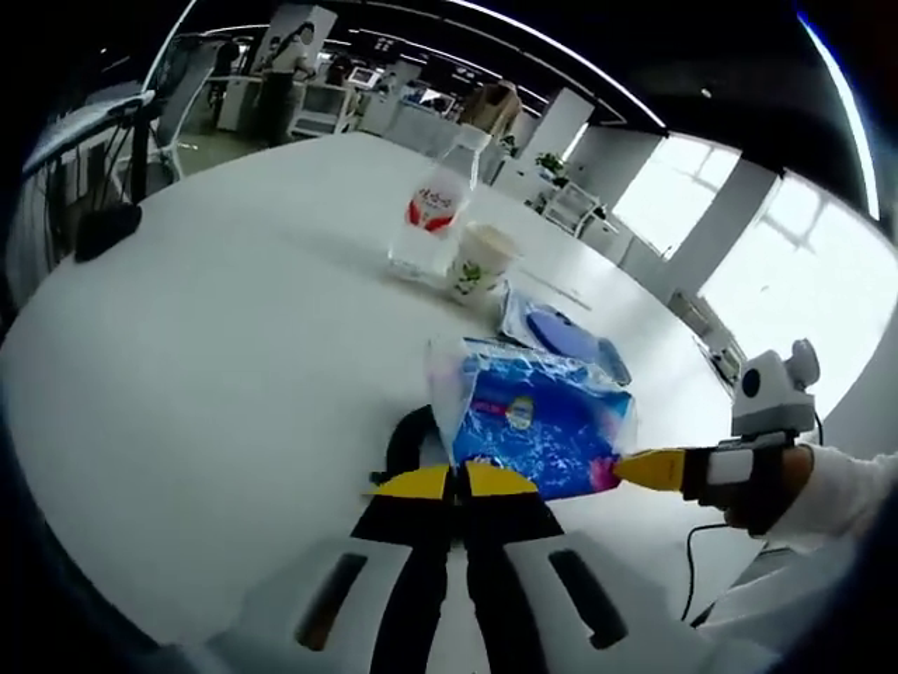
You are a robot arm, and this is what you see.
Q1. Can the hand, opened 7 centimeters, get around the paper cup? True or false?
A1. True

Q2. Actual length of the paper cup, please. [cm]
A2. 9.5 centimeters

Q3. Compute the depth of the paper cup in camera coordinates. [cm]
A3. 28.6 centimeters

